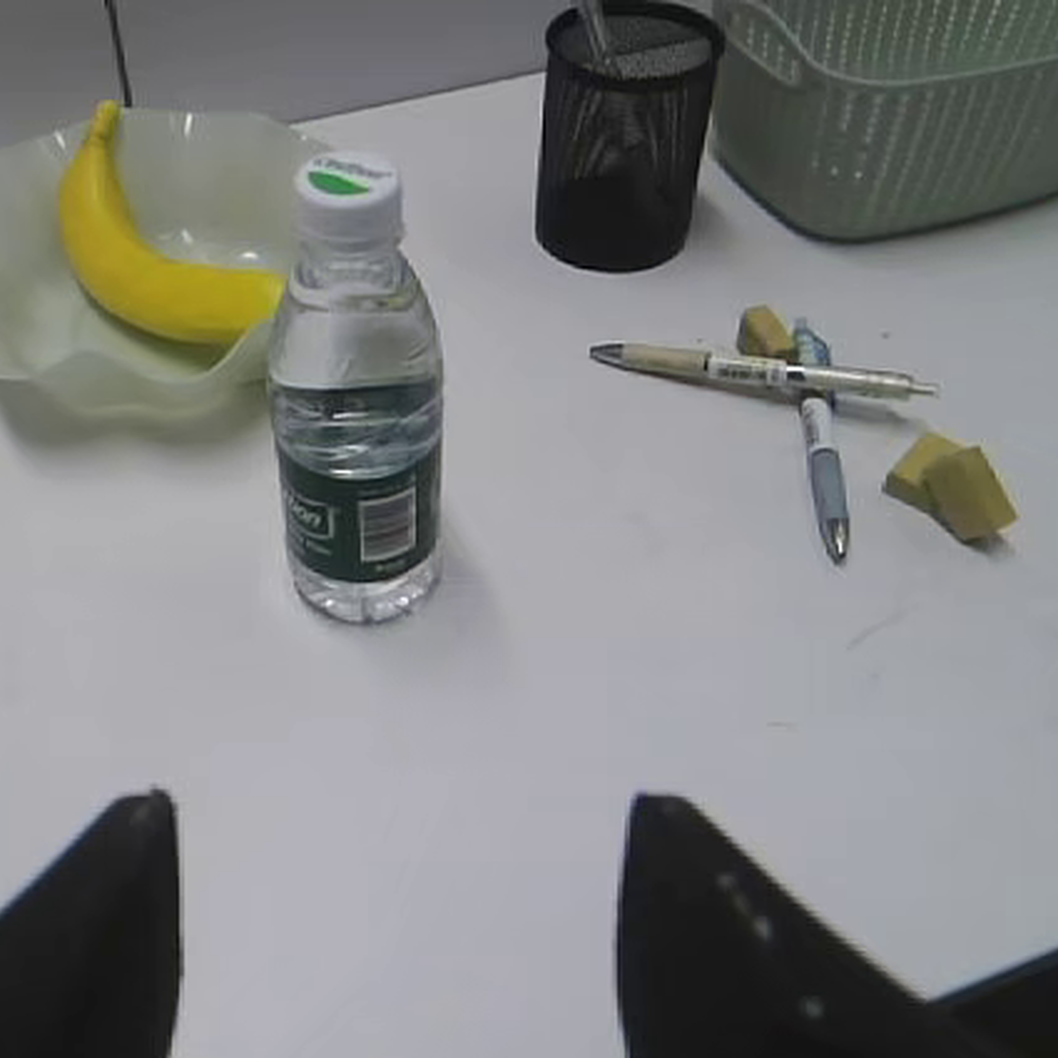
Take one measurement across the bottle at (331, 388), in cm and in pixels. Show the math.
Physical span ≈ 5.5 cm
Opposite edges: (270, 388), (441, 388)
Span in pixels = 441 − 270 = 171 px
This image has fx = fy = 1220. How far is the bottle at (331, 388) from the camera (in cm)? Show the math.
Distance from the camera = focal length × physical span / span in pixels = 1220 × 5.5 / 171 = 39.2 cm
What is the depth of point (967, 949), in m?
0.361
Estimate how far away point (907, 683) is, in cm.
42.7
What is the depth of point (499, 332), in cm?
57.3
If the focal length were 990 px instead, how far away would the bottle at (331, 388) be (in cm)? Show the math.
Distance from the camera = focal length × physical span / span in pixels = 990 × 5.5 / 171 = 31.8 cm
